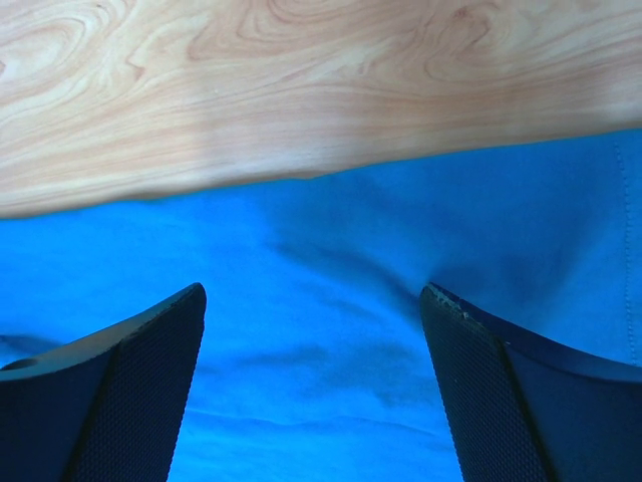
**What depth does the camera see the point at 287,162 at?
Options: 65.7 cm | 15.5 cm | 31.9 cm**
15.5 cm

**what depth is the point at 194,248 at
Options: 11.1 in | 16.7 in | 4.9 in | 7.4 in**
7.4 in

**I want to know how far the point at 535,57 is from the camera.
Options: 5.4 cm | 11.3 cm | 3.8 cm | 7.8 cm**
11.3 cm

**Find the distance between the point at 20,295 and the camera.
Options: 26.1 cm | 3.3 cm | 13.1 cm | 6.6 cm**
26.1 cm

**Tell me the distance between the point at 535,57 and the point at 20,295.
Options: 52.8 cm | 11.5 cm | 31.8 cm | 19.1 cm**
31.8 cm

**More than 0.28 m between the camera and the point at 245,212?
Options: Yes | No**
No

